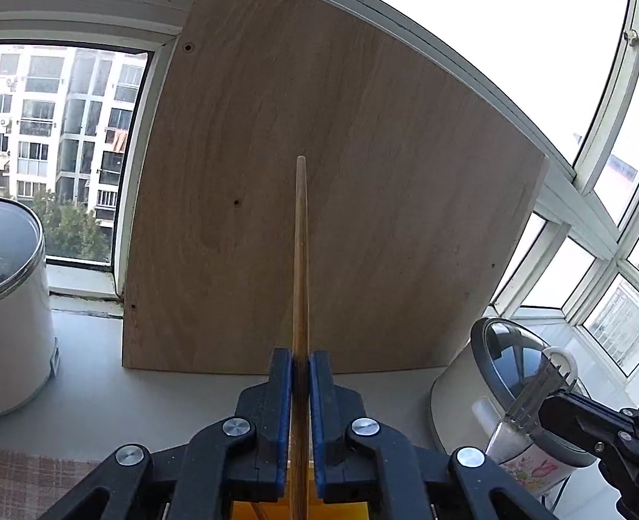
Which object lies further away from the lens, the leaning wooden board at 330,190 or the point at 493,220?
the point at 493,220

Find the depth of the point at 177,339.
333 millimetres

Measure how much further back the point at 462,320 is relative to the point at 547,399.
406 millimetres

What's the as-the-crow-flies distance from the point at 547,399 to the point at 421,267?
310 millimetres

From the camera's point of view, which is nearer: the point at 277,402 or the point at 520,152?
the point at 277,402

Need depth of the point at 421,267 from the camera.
430 millimetres

